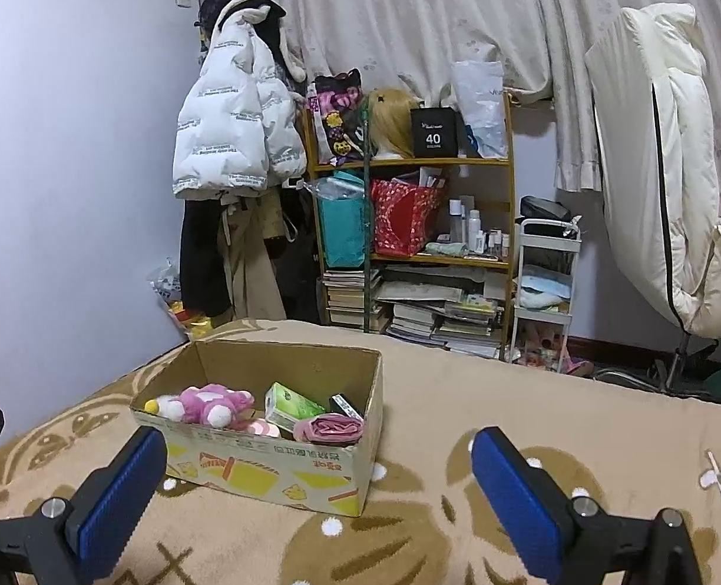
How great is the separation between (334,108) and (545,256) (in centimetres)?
88.3

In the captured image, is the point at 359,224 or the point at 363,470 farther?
the point at 359,224

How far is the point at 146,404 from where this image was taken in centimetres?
30.6

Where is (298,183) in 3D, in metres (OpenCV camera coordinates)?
(-0.201, -0.371, 1.185)

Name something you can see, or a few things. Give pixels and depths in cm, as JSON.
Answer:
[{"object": "pink plush toy", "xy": [212, 405], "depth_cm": 29.2}, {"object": "green pack", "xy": [292, 408], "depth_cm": 37.6}, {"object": "rolled pink cloth", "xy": [329, 427], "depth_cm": 26.0}]

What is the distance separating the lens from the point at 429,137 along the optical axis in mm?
1069

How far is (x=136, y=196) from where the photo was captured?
3.921ft

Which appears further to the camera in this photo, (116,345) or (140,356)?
(140,356)

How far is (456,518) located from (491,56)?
4.142 ft

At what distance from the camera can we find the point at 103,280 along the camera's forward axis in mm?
1113

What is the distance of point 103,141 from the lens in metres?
1.038

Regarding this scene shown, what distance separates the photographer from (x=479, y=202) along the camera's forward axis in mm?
1251

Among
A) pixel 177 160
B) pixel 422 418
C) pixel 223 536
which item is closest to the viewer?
pixel 223 536

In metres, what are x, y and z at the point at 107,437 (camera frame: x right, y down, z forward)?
(-0.354, 0.201, 0.391)

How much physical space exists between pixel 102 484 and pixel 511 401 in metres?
0.502

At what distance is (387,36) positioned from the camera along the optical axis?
1146 mm

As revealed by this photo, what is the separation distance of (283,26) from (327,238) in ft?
2.961

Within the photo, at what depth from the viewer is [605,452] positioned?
0.341 meters
